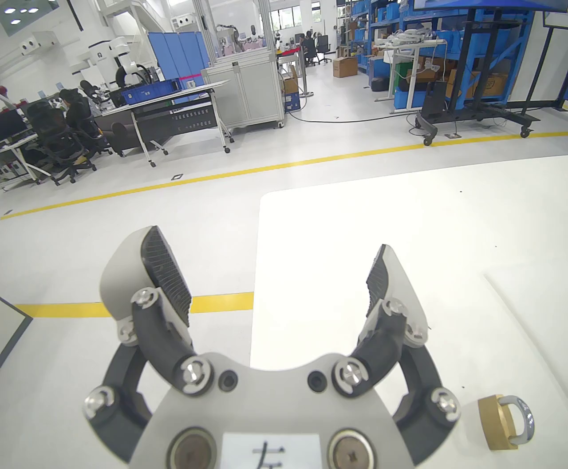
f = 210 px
Input: Which of these is closer to the viewer: pixel 61,365 or pixel 249,163?
Output: Pixel 61,365.
Input: what is distance of pixel 218,188 to the camera
Output: Around 2.08 m.
Input: Report the point-to-point distance between pixel 281,305 and pixel 429,89.
Output: Around 2.60 m.
Input: Check whether the distance from the camera to pixel 305,16 is below 3 m. Yes or no?
Output: No.
